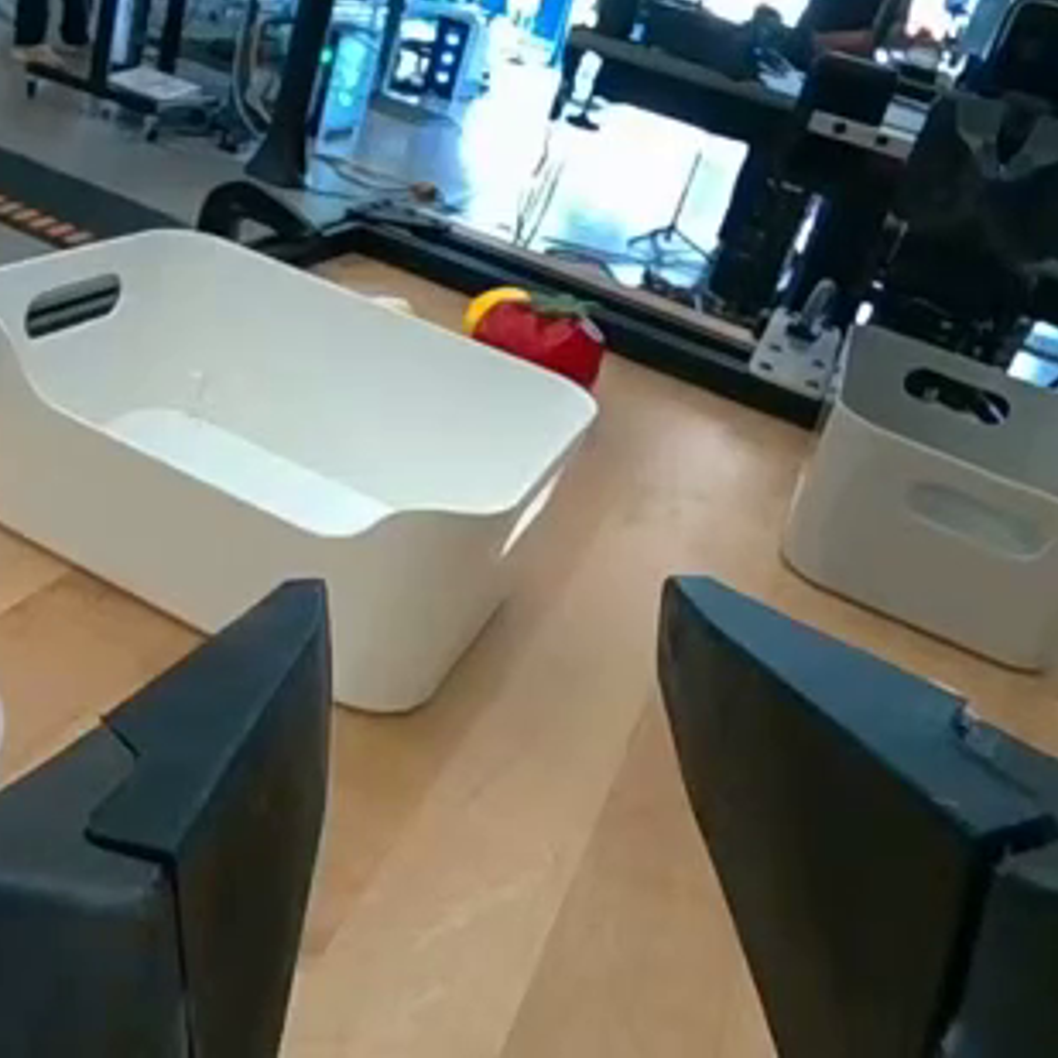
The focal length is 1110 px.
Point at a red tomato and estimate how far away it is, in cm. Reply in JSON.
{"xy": [542, 326], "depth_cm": 56.2}
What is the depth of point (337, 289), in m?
0.444
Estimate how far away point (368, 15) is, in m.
3.886
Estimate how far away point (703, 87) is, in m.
1.263
